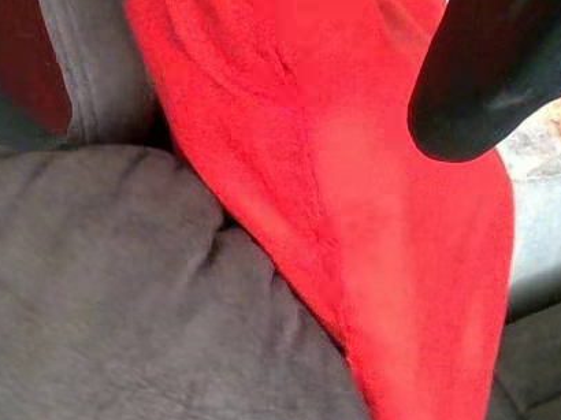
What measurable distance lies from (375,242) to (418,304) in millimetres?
42

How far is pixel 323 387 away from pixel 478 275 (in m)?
0.09

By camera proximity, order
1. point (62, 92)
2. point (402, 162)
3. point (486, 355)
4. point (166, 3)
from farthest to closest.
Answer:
point (486, 355)
point (402, 162)
point (166, 3)
point (62, 92)

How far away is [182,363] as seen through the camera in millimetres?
151

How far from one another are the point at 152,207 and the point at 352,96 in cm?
7.1

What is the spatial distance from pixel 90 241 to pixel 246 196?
0.160 ft

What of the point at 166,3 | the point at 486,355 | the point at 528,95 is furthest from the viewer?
the point at 486,355

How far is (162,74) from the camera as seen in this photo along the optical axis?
0.16m

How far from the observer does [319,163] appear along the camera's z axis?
0.503 feet

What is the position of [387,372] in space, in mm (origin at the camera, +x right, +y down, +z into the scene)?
(40, 60, 212)

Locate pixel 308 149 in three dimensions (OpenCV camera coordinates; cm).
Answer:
(0.7, -1.7, 15.0)

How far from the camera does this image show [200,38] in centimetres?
14.4

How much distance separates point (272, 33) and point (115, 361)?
3.78 inches

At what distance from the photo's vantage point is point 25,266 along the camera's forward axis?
152 millimetres

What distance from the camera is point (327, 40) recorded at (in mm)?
145

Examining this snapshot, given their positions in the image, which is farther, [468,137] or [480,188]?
[480,188]

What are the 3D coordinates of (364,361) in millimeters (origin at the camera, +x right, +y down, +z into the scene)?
(30, 55, 205)

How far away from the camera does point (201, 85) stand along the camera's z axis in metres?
0.15

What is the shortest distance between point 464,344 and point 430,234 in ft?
0.24

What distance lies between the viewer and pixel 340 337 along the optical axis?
0.653ft

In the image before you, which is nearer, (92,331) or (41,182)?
(92,331)

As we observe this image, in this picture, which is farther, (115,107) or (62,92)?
(115,107)

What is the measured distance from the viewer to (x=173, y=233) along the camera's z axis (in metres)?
0.17
